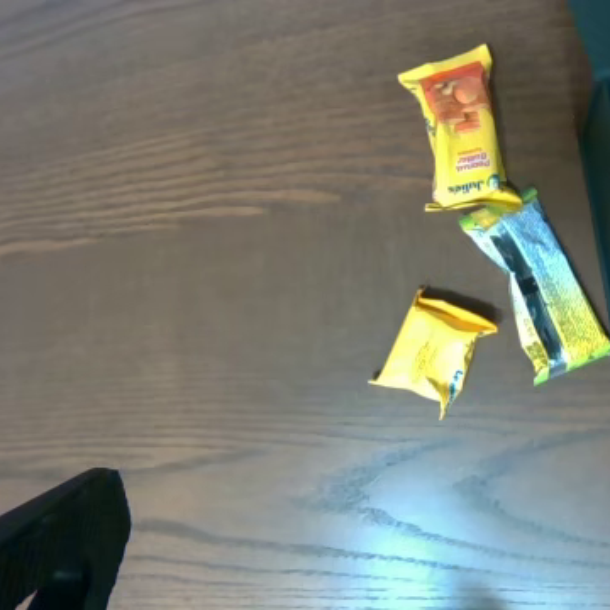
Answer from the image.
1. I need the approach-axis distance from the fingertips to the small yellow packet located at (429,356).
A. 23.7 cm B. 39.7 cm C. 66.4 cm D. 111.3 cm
A
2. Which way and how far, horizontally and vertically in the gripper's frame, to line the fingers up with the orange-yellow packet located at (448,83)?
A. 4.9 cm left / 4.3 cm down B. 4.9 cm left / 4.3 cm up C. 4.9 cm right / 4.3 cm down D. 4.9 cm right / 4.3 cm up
D
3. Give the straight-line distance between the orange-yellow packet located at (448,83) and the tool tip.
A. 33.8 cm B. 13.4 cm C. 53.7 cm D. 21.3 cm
A
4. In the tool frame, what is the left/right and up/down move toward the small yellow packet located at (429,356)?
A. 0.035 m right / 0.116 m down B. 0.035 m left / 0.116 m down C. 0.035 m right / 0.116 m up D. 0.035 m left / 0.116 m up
A
